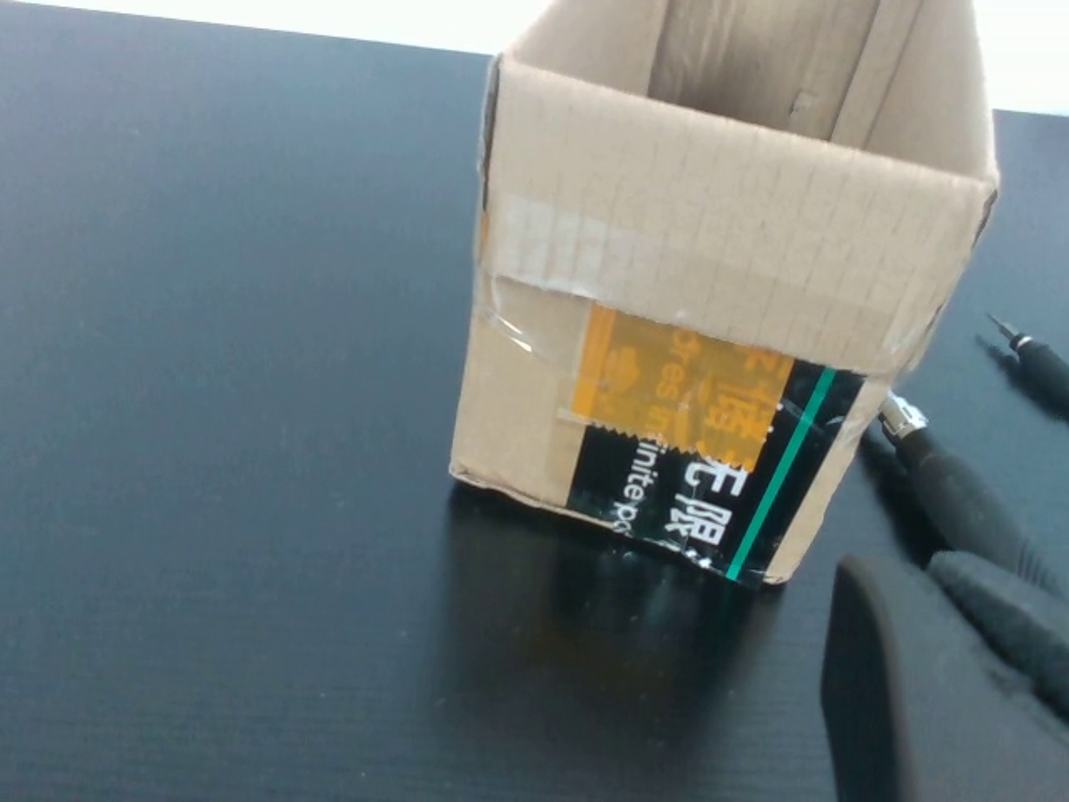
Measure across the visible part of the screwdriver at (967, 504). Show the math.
Real size ≈ 2.0 cm
Endpoints: (936, 532), (988, 486)
Size in the image = √((988 − 936)² + (532 − 486)²) = 69 px
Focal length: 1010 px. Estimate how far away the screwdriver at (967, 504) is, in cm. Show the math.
Depth = focal length × real size ÷ size in the image = 1010 × 2.0 ÷ 69 = 29.3 cm
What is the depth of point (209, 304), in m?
0.353
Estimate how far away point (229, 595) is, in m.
0.264
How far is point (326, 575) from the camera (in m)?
0.272
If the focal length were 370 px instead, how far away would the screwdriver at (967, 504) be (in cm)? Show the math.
Depth = focal length × real size ÷ size in the image = 370 × 2.0 ÷ 69 = 10.7 cm
